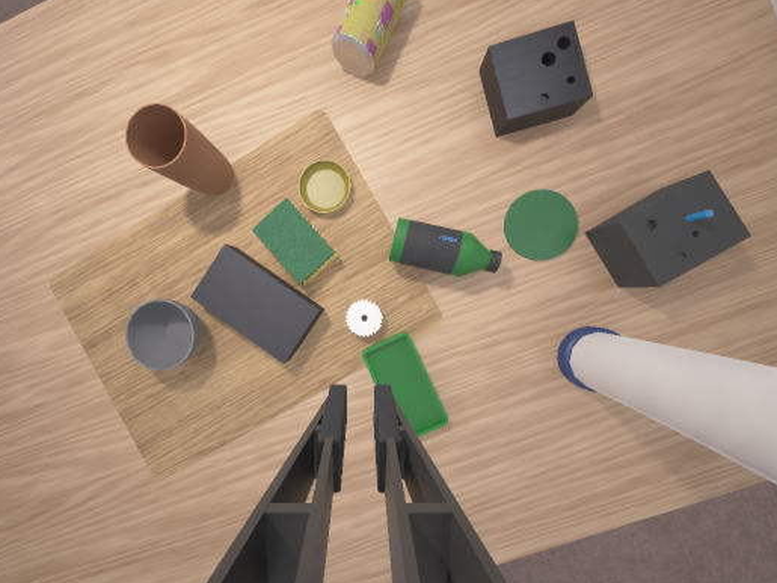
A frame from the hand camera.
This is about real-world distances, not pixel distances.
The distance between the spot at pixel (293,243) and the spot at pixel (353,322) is 14.2 centimetres.
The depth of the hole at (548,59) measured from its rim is 1.5 centimetres.
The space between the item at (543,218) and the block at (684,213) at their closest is 1.2 centimetres.
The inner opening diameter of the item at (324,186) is 7.5 centimetres.
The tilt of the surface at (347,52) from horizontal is 90 deg.
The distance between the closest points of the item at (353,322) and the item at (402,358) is 1.6 centimetres.
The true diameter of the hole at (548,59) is 1.9 centimetres.
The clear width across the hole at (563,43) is 1.7 centimetres.
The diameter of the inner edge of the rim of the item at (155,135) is 7.2 centimetres.
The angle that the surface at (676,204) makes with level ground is 0 deg.
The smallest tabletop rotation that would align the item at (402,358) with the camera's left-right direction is 65 deg.
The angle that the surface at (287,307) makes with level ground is 0 deg.
